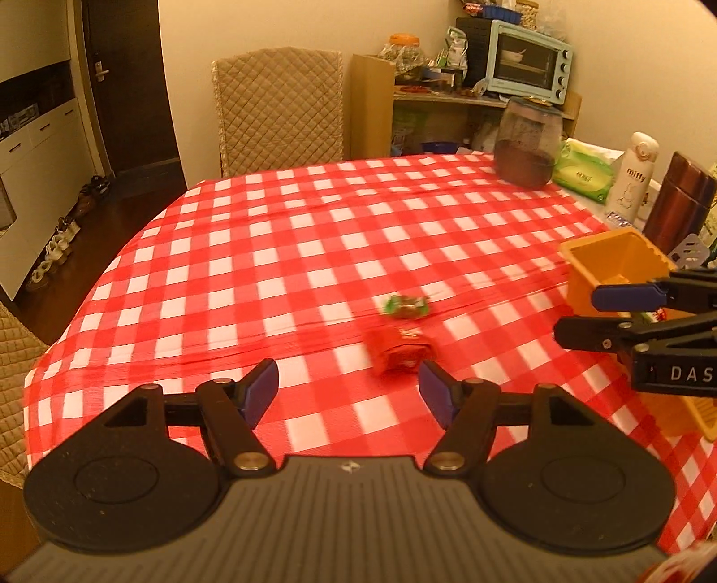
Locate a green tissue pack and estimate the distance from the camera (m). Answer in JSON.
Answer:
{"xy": [582, 172], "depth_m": 0.541}

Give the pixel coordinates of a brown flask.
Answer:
(676, 202)

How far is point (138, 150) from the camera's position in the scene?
2.364 meters

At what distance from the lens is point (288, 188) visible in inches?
20.18

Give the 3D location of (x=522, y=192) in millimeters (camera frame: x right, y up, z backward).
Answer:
(313, 163, -530)

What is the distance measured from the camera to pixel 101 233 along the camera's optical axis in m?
1.759

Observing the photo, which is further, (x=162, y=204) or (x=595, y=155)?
(x=162, y=204)

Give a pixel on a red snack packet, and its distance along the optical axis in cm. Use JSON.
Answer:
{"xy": [398, 350], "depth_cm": 25.7}

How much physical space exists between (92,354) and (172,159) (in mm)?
2813

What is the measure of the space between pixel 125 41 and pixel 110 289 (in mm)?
2827

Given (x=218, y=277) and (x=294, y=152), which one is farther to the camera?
(x=294, y=152)

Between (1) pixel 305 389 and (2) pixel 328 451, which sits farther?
(1) pixel 305 389

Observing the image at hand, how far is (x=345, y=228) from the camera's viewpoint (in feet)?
1.391

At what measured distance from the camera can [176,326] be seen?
301 millimetres

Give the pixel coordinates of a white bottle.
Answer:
[632,177]

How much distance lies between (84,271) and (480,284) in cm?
203.2

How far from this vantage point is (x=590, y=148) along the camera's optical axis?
52.6 centimetres

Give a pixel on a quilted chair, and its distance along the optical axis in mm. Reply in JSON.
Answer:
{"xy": [280, 107], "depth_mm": 975}

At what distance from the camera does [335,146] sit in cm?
110.8

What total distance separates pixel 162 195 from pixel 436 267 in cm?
230.8

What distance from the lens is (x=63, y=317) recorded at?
123.9cm

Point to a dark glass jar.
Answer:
[529,143]

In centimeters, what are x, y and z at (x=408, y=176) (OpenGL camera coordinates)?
(10.2, 18.4, -55.2)
